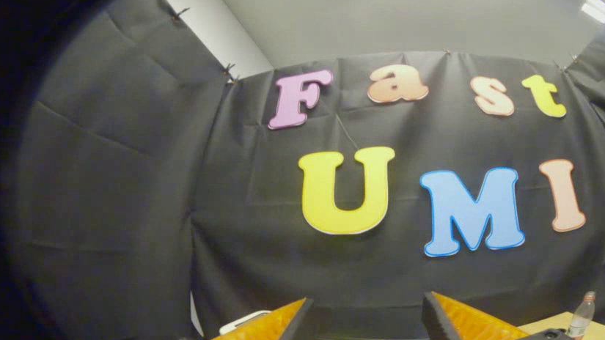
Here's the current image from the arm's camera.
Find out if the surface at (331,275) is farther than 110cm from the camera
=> No
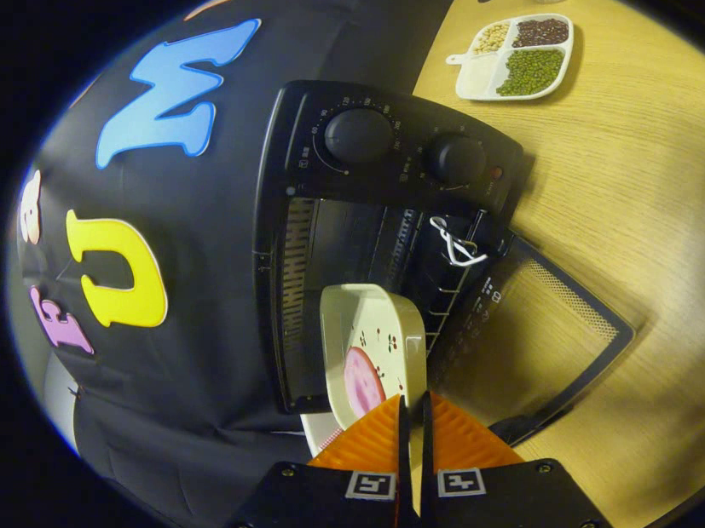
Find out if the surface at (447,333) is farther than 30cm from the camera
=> No
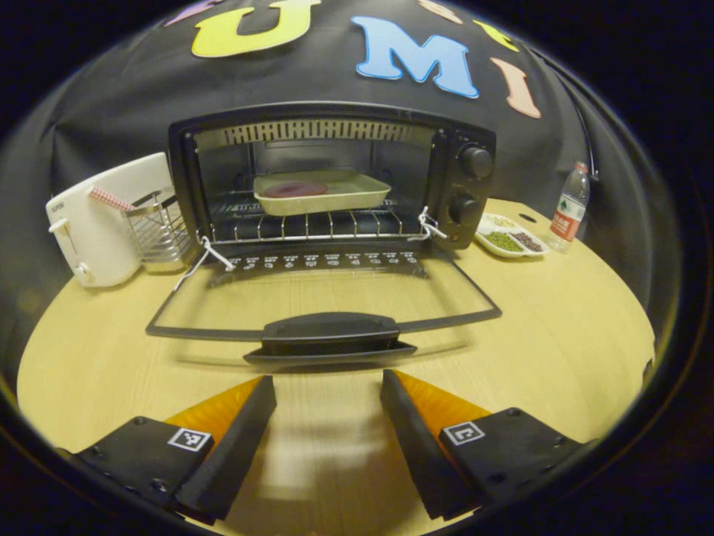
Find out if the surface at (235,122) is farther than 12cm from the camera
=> Yes
